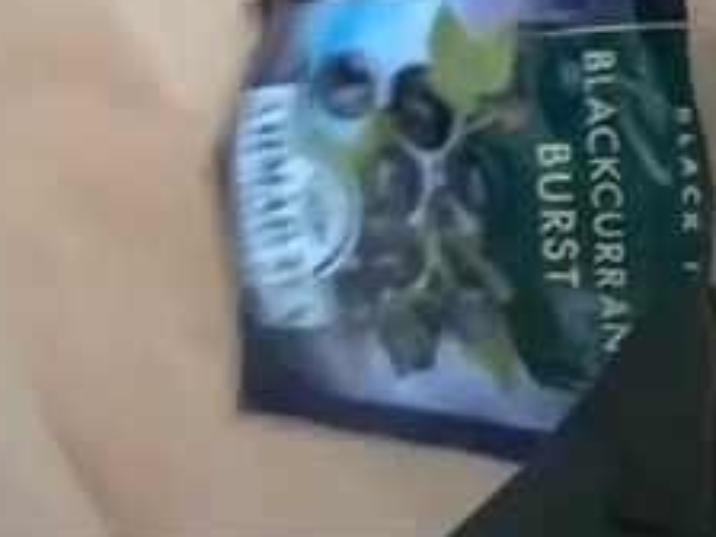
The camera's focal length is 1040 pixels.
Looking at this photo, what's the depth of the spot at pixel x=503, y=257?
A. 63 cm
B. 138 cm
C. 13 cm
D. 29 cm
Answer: C
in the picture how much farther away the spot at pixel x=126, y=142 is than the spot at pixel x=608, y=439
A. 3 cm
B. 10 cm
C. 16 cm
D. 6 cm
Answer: B
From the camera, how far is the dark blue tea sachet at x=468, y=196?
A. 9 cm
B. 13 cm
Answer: B
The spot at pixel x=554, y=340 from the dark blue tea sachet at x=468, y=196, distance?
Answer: 2 cm.
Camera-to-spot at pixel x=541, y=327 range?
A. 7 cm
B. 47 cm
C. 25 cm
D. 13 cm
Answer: D
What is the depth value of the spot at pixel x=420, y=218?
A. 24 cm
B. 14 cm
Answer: B
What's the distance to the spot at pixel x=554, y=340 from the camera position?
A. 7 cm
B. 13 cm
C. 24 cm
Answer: B
